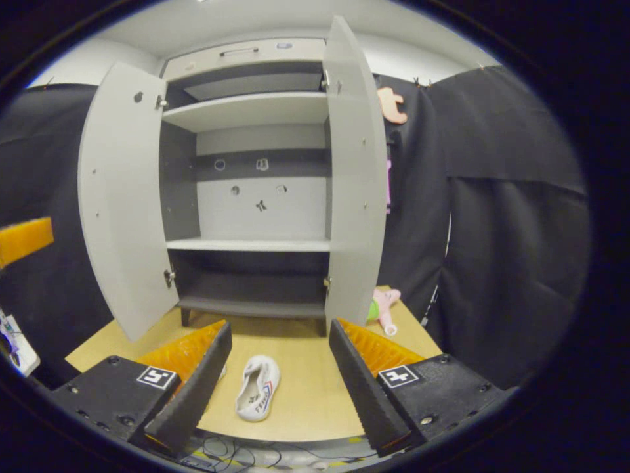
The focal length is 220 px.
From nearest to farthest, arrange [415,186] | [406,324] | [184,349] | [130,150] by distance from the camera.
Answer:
[184,349] → [130,150] → [406,324] → [415,186]

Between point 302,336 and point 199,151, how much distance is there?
84.1cm

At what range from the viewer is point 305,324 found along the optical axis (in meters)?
0.64

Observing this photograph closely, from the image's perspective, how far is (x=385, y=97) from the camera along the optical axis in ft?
2.88

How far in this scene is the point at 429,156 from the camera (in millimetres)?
945

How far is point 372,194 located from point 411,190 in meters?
0.88

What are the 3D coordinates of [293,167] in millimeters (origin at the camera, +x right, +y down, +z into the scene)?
(-73, -291, 736)

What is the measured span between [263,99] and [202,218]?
0.56m

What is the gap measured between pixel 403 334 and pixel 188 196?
92.3 centimetres

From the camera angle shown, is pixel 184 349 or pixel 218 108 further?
pixel 218 108

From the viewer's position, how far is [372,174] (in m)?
0.25

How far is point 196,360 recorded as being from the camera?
0.269 feet

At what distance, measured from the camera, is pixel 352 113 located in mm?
280

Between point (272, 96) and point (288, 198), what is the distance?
16.85 inches

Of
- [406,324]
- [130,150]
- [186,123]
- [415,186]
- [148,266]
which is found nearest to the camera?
[130,150]

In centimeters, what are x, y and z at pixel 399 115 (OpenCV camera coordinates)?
(50.6, -73.5, 90.2)

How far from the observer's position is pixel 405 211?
1022 mm

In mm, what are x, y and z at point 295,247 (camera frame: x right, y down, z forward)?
(-46, 29, 499)

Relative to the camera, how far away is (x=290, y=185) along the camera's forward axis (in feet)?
2.47

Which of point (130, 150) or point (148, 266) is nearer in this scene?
point (130, 150)

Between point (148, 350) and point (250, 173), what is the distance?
2.564ft

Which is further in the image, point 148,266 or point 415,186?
point 415,186

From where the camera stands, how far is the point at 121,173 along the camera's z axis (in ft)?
0.91
